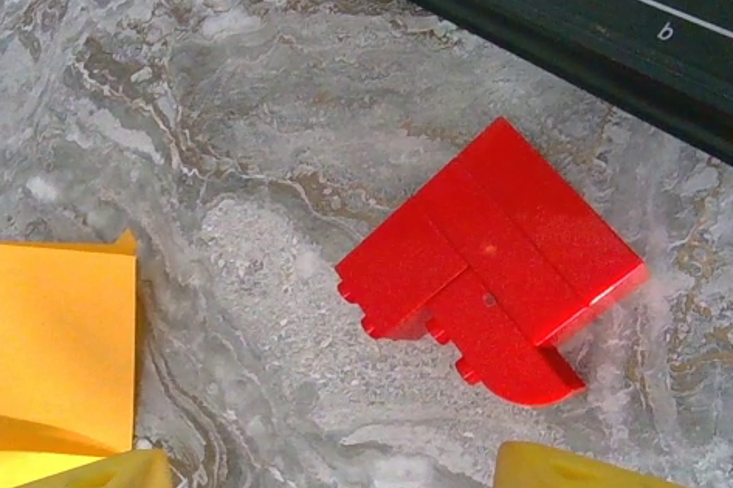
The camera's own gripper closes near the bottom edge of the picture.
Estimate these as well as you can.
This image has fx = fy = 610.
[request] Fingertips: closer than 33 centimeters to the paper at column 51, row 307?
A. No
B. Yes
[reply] B. Yes
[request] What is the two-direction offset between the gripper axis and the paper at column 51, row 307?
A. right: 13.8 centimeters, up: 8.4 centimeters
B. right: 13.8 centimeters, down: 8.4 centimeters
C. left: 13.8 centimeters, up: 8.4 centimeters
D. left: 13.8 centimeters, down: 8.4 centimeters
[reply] D. left: 13.8 centimeters, down: 8.4 centimeters
